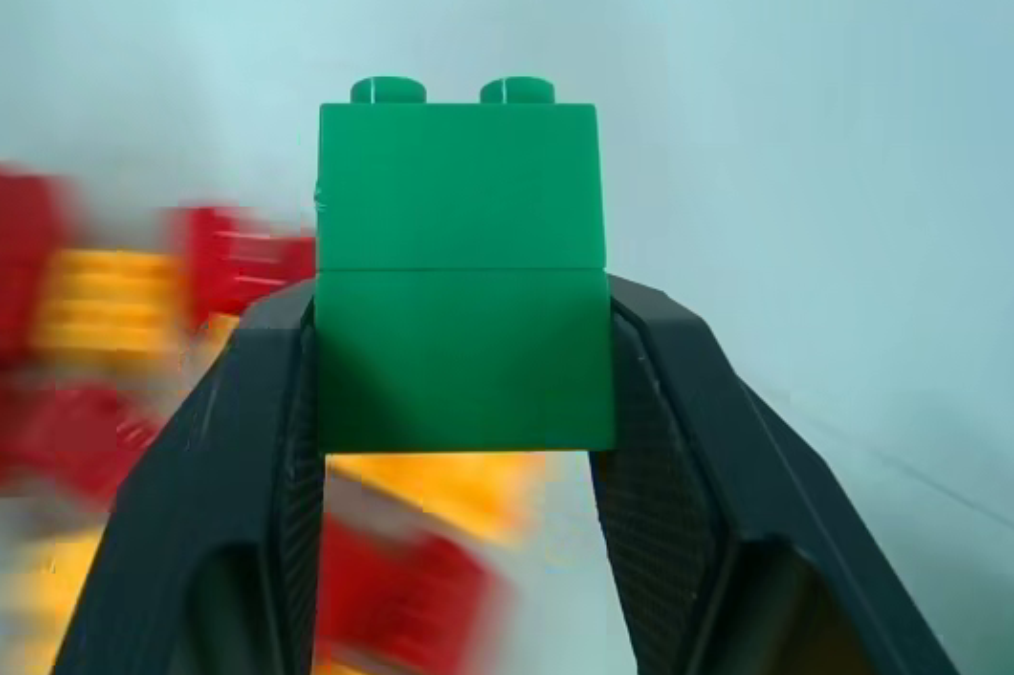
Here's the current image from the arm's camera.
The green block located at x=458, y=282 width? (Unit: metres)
0.019 metres
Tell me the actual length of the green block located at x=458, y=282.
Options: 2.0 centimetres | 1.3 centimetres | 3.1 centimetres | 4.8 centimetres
3.1 centimetres
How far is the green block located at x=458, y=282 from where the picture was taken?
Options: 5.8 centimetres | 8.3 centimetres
8.3 centimetres
